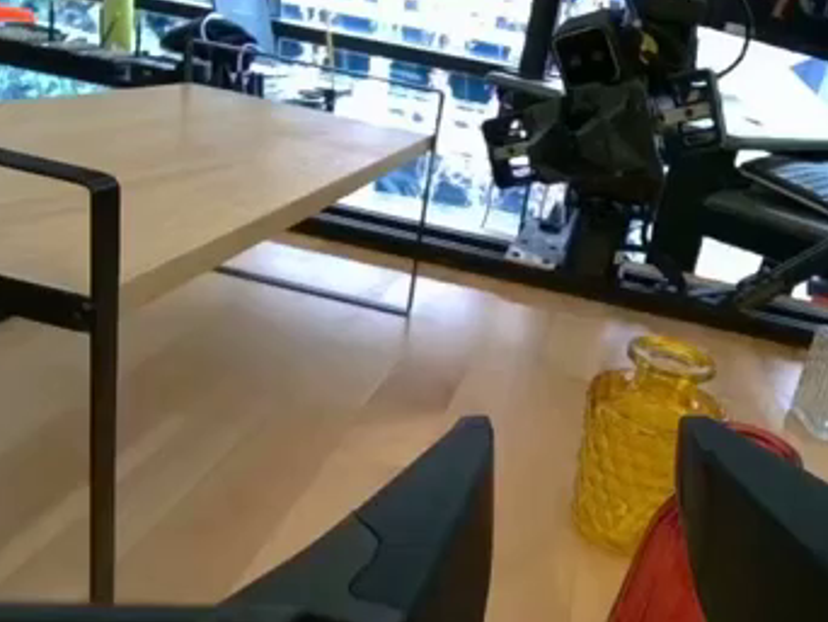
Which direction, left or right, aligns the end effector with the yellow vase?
right

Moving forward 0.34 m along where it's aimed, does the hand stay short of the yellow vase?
no

